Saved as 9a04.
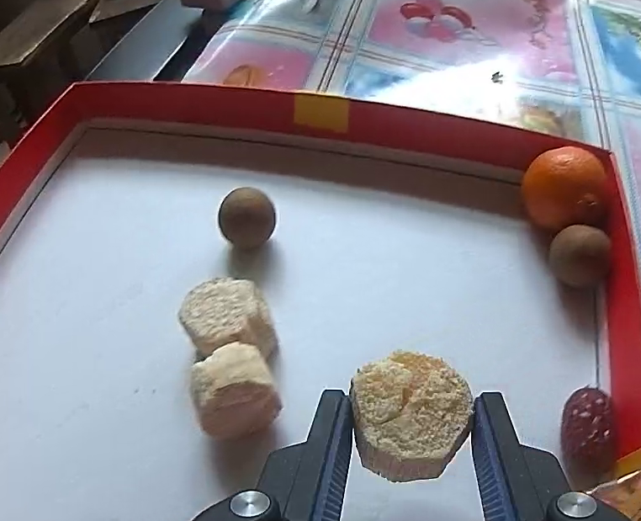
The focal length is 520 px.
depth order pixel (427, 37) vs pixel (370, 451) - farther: pixel (427, 37)
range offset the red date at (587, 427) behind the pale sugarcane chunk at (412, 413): 2.1 centimeters
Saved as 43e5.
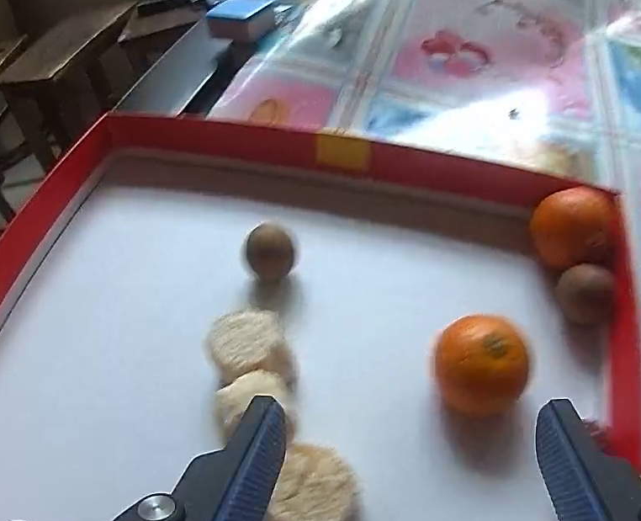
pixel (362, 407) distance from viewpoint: 17.0 centimeters
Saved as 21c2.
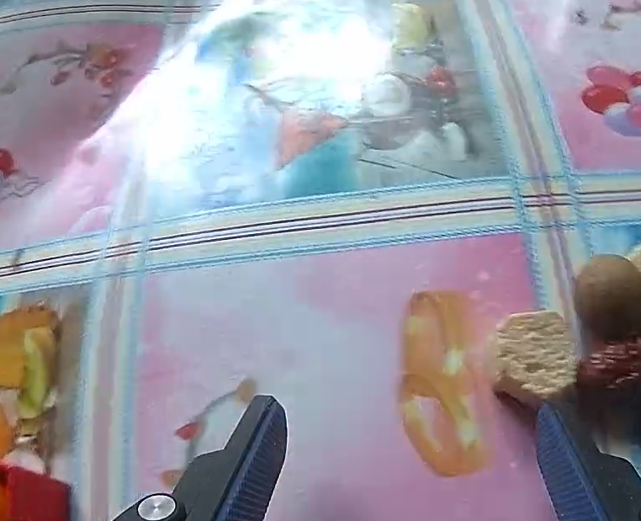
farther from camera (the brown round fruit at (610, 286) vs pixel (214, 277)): pixel (214, 277)
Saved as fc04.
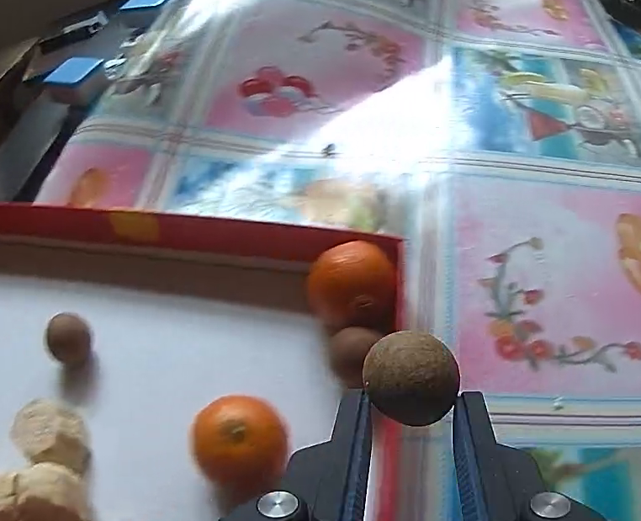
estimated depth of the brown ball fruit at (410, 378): 11.6 centimeters
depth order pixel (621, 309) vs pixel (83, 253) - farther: pixel (83, 253)
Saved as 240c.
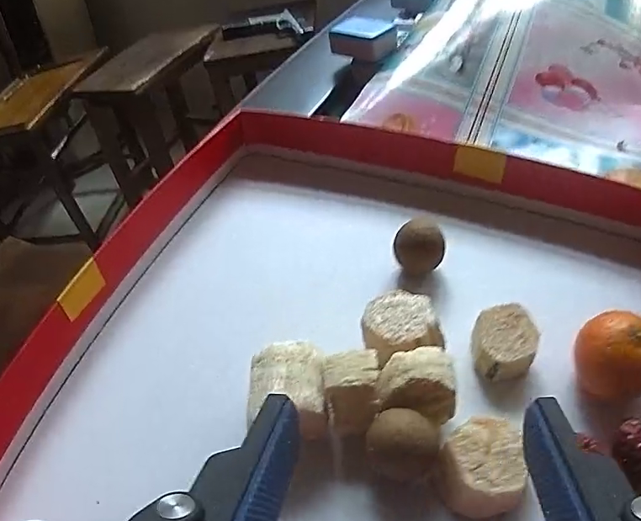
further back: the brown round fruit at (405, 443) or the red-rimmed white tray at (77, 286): the red-rimmed white tray
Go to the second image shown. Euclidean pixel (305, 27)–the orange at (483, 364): 24.8 centimeters
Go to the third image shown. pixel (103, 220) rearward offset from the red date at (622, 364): 7.8 centimeters
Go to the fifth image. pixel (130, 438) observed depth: 17.7 centimeters
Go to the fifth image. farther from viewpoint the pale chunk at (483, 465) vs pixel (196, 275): pixel (196, 275)
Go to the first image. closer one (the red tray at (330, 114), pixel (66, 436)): pixel (66, 436)
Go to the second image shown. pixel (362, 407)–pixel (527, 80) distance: 23.8 centimeters
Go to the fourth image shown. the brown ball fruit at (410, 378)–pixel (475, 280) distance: 12.1 centimeters
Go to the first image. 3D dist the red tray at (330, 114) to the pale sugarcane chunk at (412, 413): 14.4 centimeters
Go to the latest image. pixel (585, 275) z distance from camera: 20.5 centimeters
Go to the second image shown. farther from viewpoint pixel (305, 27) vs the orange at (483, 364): pixel (305, 27)
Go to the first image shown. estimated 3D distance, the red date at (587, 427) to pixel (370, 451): 7.0 centimeters
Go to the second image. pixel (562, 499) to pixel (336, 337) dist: 11.2 centimeters
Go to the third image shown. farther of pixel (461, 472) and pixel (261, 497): pixel (461, 472)
